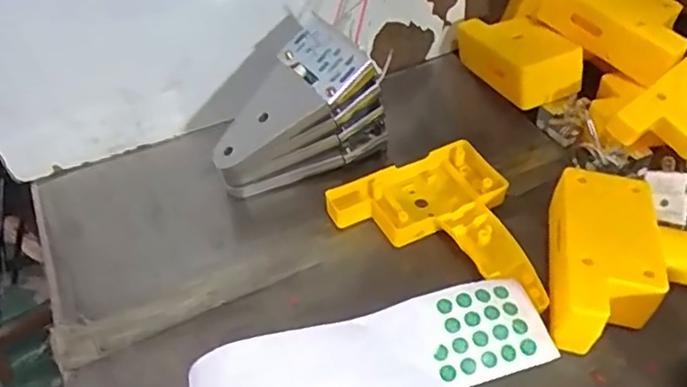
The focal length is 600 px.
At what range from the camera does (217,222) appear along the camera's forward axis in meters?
0.477

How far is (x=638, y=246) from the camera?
0.374 meters

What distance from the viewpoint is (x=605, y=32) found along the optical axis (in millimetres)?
501

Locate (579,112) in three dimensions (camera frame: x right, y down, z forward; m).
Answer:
(0.194, -0.067, 0.495)

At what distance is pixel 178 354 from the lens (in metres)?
0.375

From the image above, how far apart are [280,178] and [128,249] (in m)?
0.128

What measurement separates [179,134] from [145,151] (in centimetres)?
3.4

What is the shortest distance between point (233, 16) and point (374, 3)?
0.520 feet

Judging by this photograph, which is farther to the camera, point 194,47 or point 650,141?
point 194,47

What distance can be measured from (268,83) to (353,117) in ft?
0.227

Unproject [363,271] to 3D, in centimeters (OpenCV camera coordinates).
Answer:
(1.4, 5.4, 41.9)

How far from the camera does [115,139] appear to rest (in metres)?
0.524

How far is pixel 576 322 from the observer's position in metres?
0.349

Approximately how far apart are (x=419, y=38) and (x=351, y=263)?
264 mm

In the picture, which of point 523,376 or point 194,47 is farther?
point 194,47

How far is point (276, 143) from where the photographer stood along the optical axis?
1.462 ft

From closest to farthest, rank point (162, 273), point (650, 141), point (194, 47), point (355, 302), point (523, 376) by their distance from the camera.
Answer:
1. point (523, 376)
2. point (355, 302)
3. point (162, 273)
4. point (650, 141)
5. point (194, 47)

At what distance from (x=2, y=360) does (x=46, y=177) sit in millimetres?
849

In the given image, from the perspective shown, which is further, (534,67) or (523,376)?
(534,67)

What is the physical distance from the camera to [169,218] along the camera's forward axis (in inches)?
18.90

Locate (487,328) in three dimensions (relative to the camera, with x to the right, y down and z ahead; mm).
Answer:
(88, 83, 366)

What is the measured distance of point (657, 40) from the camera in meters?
0.477

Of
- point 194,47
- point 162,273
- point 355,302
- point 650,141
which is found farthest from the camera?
point 194,47
